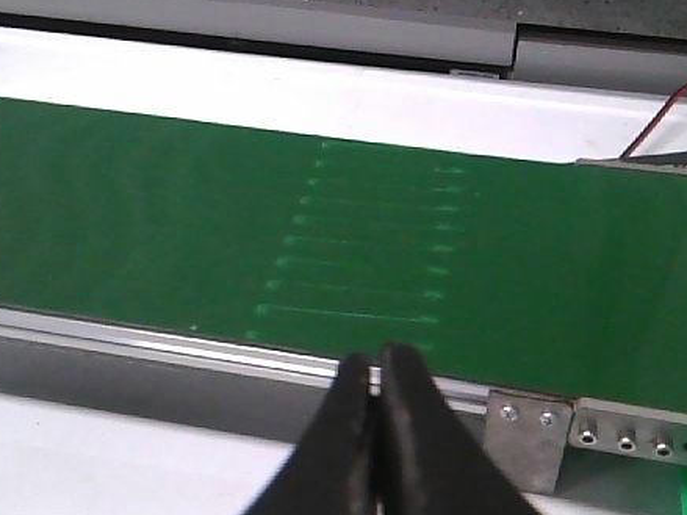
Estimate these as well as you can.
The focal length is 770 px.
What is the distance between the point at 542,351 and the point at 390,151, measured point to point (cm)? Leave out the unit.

14.5

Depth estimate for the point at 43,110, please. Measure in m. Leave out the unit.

0.449

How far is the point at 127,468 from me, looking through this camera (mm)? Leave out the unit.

366

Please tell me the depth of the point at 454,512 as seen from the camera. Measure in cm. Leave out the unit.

7.4

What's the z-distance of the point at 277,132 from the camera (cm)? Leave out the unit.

42.8

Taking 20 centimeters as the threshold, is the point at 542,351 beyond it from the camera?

yes

